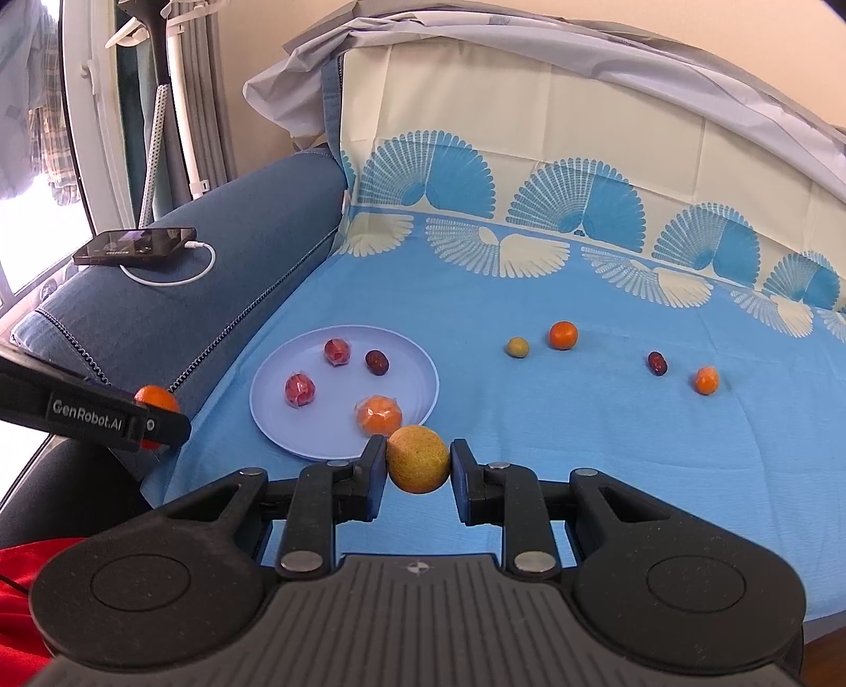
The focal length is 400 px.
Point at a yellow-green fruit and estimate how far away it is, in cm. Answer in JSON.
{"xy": [418, 456], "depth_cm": 12.4}
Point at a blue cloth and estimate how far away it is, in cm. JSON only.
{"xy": [750, 456], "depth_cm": 33.5}
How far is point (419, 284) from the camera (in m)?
0.622
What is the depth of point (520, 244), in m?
0.708
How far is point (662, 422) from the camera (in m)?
0.392
